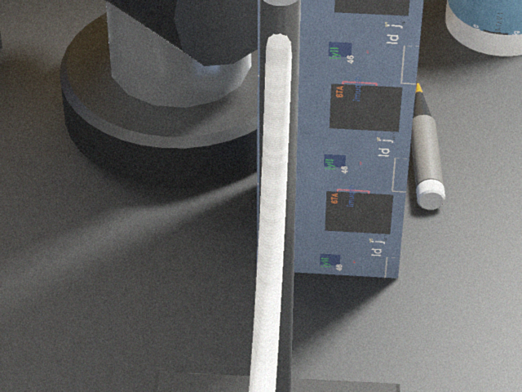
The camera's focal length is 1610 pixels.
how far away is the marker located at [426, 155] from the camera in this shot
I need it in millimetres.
830

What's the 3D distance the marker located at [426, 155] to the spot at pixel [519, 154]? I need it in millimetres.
56

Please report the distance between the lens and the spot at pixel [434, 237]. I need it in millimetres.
807

